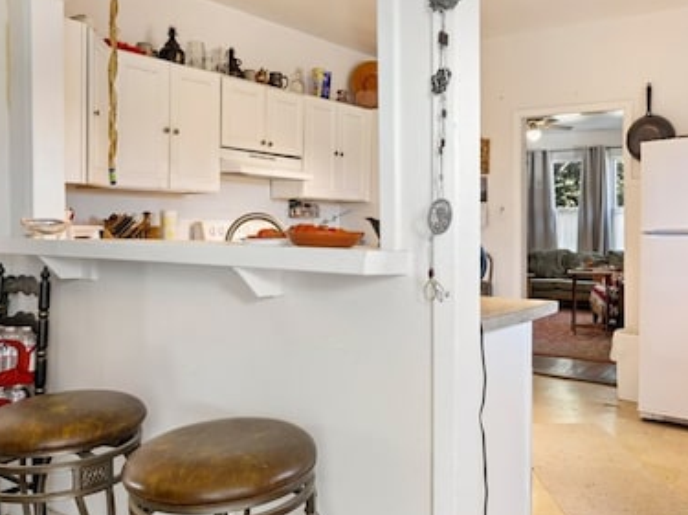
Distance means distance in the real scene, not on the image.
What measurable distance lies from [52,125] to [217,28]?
162cm

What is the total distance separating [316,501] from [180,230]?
2.40 meters

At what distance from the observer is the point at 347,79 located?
5.08 meters

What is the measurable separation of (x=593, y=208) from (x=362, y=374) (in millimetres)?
8057

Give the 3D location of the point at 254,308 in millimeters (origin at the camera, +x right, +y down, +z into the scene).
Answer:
(-262, 149, 1903)

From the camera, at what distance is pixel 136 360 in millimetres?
2248

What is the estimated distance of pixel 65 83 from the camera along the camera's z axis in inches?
112

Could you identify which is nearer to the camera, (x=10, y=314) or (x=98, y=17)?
(x=10, y=314)

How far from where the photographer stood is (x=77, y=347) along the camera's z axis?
97.0 inches

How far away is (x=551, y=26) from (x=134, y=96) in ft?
9.68

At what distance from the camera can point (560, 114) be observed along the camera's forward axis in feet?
14.8

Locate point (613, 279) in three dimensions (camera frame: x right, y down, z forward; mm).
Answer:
(2849, 230, 6504)

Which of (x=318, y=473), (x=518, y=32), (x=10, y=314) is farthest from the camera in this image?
(x=518, y=32)

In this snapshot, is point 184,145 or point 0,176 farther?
point 184,145

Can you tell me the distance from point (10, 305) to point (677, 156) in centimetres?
350

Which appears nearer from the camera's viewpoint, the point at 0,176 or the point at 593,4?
the point at 0,176

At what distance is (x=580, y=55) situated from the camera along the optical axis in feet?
14.3

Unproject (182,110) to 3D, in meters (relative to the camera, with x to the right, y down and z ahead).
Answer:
(-0.87, -0.80, 3.45)

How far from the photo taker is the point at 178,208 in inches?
152

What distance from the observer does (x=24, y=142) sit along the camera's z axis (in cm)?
264

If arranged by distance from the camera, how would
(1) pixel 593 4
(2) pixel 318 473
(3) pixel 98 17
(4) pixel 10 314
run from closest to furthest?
(2) pixel 318 473, (4) pixel 10 314, (3) pixel 98 17, (1) pixel 593 4

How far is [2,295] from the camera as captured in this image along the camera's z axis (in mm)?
2648

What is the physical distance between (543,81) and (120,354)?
3599 mm
